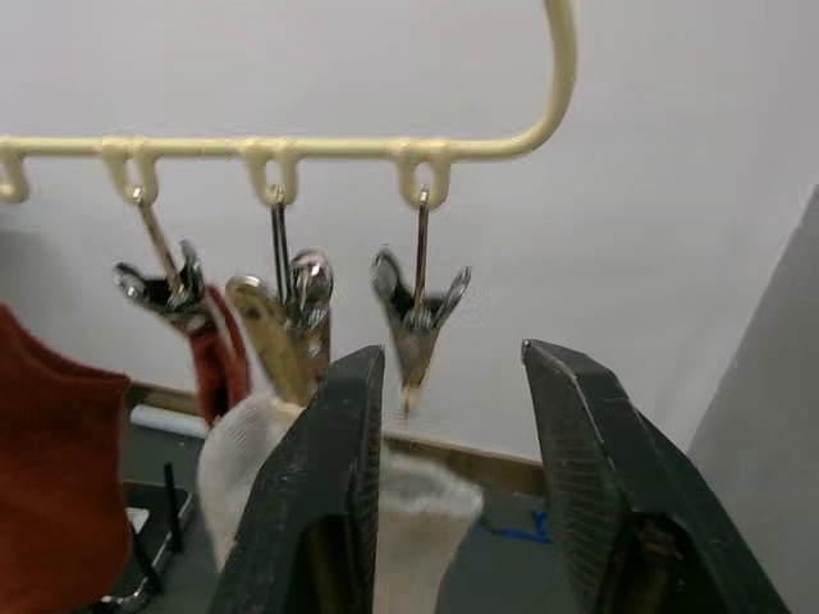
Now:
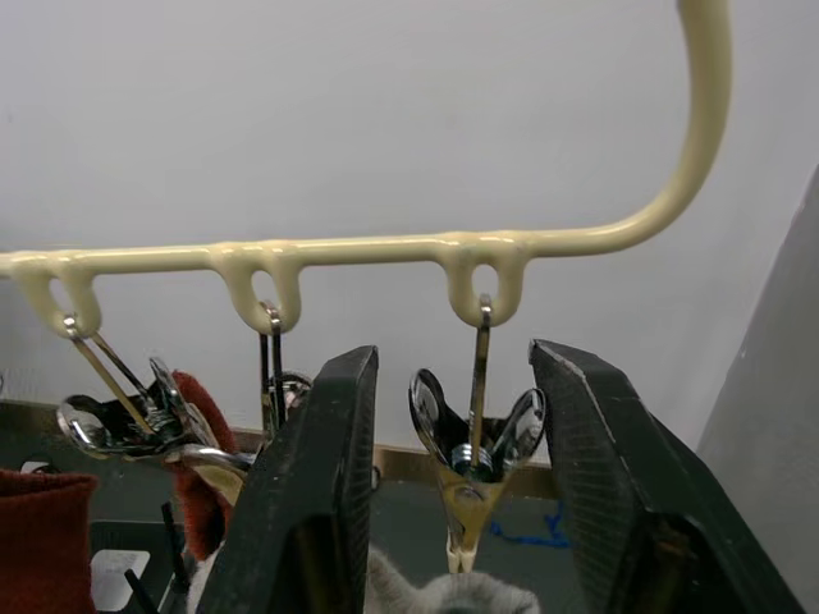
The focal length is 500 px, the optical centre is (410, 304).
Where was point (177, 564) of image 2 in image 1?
[173, 524]
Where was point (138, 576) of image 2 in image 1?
[137, 531]
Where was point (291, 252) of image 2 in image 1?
moved
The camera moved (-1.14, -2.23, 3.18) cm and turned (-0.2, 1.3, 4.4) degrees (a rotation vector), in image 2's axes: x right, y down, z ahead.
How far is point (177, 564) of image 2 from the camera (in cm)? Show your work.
Same point in image 1: (173, 524)
Lens distortion: small
Without the rotation = (173, 524) rotated by (0.2, -1.3, -4.4) degrees = (177, 542)
Disparity in y = 542 - 564 = -22 px
Pixels from centre = 542 - 304 = 238 px
Depth = (focal length * move down - pixels from centre * move ahead) / disparity = (500 * (-2.23) - 238 * 3.18) / (-22) = (-1115 - 756.84) / (-22) = -1871.84 / (-22) = 85.1 cm
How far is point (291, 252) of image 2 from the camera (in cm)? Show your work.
Same point in image 1: it moved, so can't triangulate
Depth by eye: about 11.4 cm
